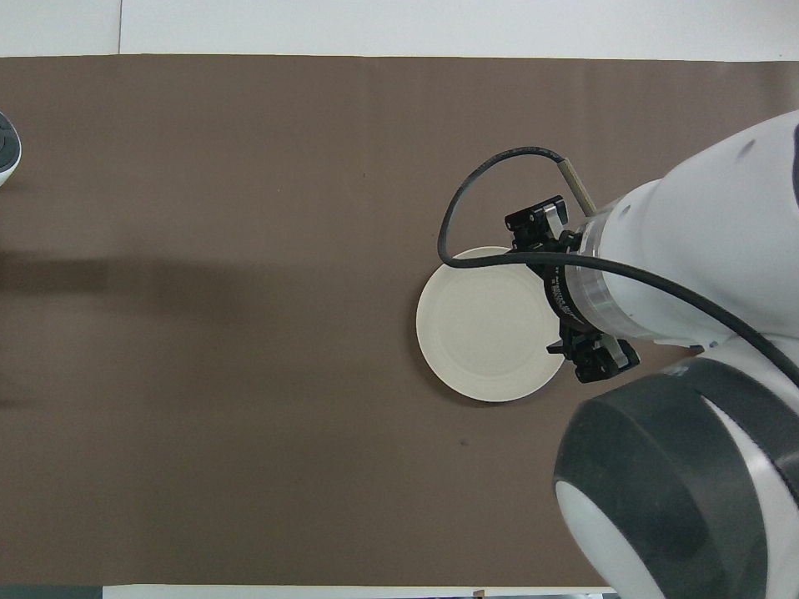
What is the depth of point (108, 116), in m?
0.89
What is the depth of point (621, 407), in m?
0.23
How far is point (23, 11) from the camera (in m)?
0.92
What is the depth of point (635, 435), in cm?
21.9
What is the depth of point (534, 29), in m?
0.91
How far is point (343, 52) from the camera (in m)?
0.90
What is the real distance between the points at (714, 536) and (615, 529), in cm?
3.2
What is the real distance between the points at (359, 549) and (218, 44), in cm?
79.7
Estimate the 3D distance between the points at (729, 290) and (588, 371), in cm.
24.1
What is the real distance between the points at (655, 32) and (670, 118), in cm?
14.7
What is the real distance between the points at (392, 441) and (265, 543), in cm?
23.1
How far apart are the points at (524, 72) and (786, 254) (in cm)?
78.1
